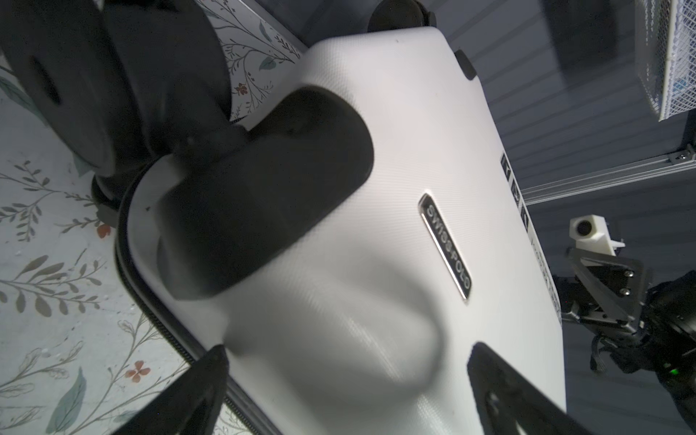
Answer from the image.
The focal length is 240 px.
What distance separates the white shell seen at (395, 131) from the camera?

Approximately 5 inches

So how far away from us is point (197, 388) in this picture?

Approximately 3 inches

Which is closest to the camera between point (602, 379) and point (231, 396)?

Point (231, 396)

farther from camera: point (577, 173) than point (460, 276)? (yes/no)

Yes

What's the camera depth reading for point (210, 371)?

Approximately 3 inches

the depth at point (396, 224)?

Approximately 4 inches

